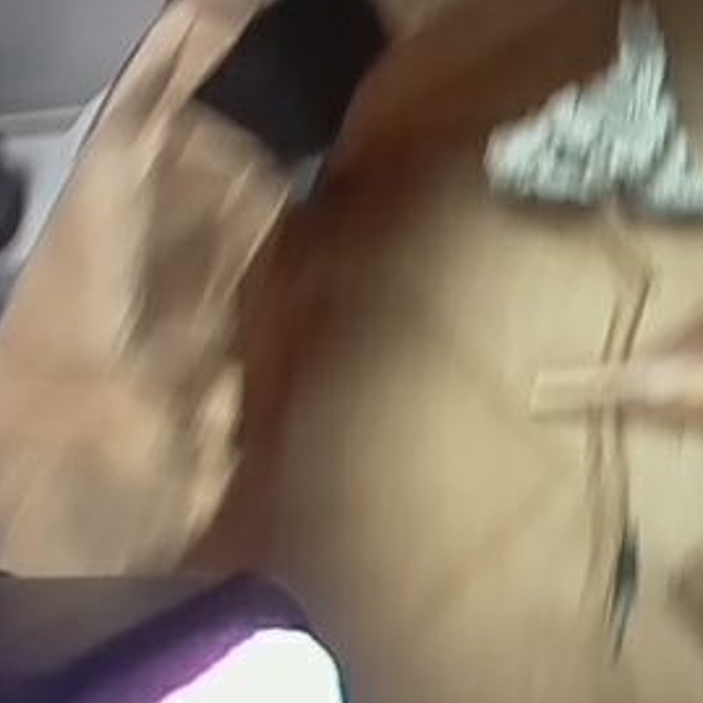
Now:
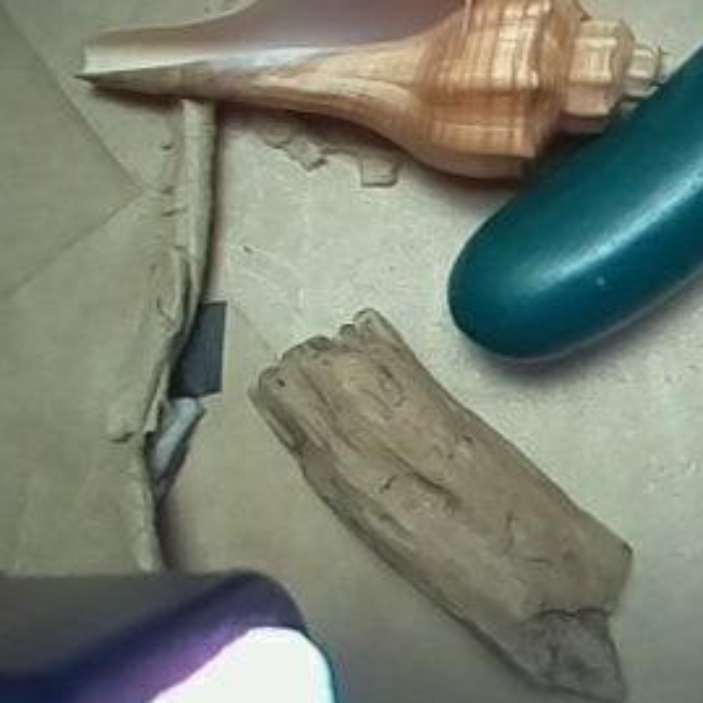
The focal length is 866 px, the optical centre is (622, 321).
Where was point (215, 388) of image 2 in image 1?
[638, 589]
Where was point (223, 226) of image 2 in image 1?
[631, 492]
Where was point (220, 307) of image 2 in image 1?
[634, 536]
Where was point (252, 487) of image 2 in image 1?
[668, 647]
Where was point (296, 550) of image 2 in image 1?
[701, 684]
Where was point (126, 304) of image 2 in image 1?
[579, 540]
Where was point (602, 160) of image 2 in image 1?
out of view
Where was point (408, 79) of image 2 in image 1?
out of view
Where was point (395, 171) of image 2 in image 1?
out of view
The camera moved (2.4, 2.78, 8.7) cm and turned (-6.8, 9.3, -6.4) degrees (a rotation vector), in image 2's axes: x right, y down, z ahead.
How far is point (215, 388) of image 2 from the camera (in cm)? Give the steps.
Match in image 1: (638, 589)
Lens distortion: small
Without the rotation = (638, 589) rotated by (6.8, -9.3, 6.4) degrees = (474, 475)
Parallax in x = 474 − 215 = 259 px
Pixels from centre = 474 − 622 = -148 px
Depth = (focal length × move right − pixels from centre × move ahead) ÷ parallax = (866 × 2.4 − (-148) × 8.7) ÷ 259 = (2078.4 − (-1287.6)) ÷ 259 = 3366 ÷ 259 = 13.0 cm
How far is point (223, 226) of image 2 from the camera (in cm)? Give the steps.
Match in image 1: (631, 492)
Lens distortion: small
Without the rotation = (631, 492) rotated by (6.8, -9.3, 6.4) degrees = (477, 381)
Parallax in x = 477 − 223 = 254 px
Pixels from centre = 477 − 622 = -145 px
Depth = (focal length × move right − pixels from centre × move ahead) ÷ parallax = (866 × 2.4 − (-145) × 8.7) ÷ 254 = (2078.4 − (-1261.5)) ÷ 254 = 3339.9 ÷ 254 = 13.1 cm
